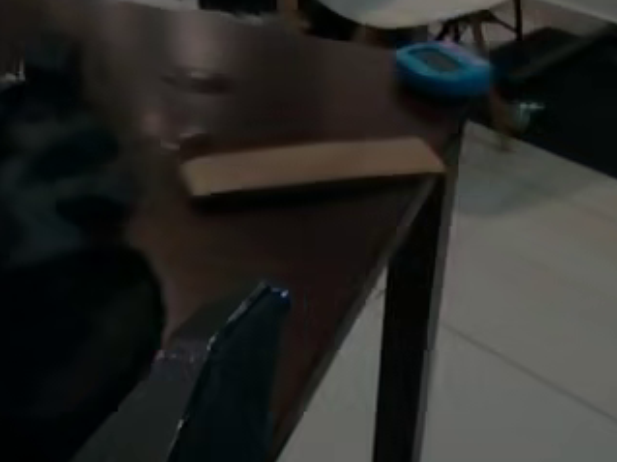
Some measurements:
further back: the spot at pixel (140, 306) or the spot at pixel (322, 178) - The spot at pixel (322, 178).
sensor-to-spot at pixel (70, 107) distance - 41.6 cm.
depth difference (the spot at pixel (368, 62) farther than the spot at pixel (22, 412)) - 31.3 cm.
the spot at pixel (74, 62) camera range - 42.1 cm.
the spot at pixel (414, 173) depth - 46.9 cm.
